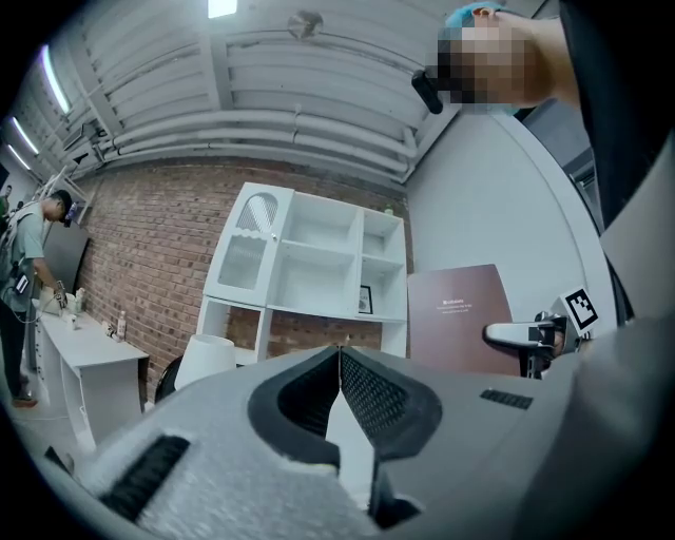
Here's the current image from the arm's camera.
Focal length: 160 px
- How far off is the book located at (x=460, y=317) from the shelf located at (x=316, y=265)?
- ~851 mm
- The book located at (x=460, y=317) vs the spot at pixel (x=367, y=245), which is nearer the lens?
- the book located at (x=460, y=317)
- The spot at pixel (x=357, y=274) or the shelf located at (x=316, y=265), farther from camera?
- the shelf located at (x=316, y=265)
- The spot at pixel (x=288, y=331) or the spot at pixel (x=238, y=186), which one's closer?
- the spot at pixel (x=288, y=331)
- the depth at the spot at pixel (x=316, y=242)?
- ~1032 mm
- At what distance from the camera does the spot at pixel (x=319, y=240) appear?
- ~1037 mm
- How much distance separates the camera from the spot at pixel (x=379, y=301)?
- ~981 mm
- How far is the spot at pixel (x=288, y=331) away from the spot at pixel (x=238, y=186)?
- ~1182 mm
